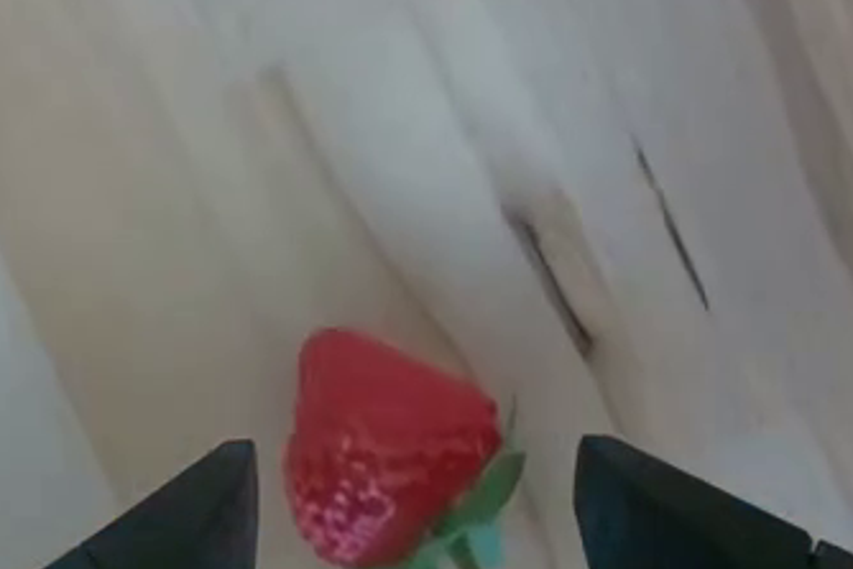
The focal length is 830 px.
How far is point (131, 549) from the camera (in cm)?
7.3
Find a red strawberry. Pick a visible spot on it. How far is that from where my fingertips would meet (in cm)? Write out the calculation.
Where the fingertips would meet: pixel (422, 466), depth ≈ 10.9 cm
Red strawberry: pixel (397, 437), depth ≈ 11.6 cm
Forward = object depth − fingertip depth = 11.6 − 10.9 = 0.7 cm
Right of the fingertips ≈ -0.3 cm
Down from the fingertips ≈ -0.3 cm
Straight-line distance = √(forward² + right² + down²) = √(0.7² + (-0.3)² + (-0.3)²) = 0.8 cm
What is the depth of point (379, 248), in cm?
13.5
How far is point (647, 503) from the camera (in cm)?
8.5
